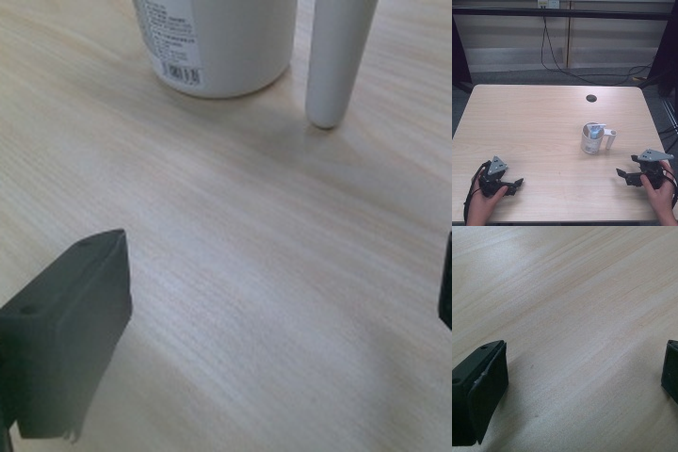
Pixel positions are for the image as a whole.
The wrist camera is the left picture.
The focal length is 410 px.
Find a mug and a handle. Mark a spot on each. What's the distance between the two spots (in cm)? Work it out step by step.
Mug: pixel (223, 43), depth ≈ 16.2 cm
Handle: pixel (336, 57), depth ≈ 14.4 cm
Offset in the image plane ≈ 4.3 cm
Depth offset = 16.2 − 14.4 = 1.8 cm
Total distance = √(offset in the image plane² + depth offset²) = √(4.3² + 1.8²) = 4.7 cm
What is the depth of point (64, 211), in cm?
15.7
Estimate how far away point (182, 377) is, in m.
0.122
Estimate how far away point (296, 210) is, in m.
0.154
